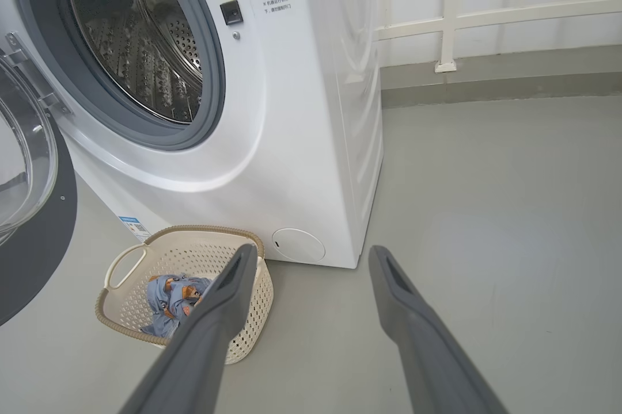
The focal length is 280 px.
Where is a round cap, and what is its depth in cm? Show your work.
Location: (298, 244)
Edge pixels: (271, 242), (325, 249)
Size in the image = √((325 − 271)² + (249 − 242)²) = 54 px
Actual size ≈ 10.5 cm
Depth = focal length × actual size / size in the image = 280 × 10.5 / 54 = 54.4 cm
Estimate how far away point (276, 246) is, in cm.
55.4
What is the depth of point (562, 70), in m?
0.81
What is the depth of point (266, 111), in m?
0.36
